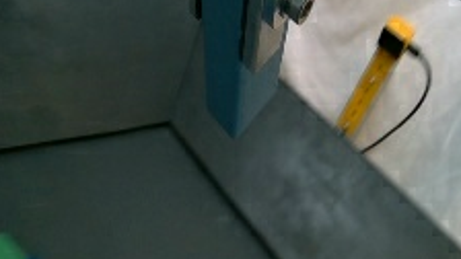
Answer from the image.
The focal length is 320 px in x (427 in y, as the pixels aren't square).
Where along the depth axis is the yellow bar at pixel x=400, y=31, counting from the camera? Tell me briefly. Roughly 53.4 centimeters.
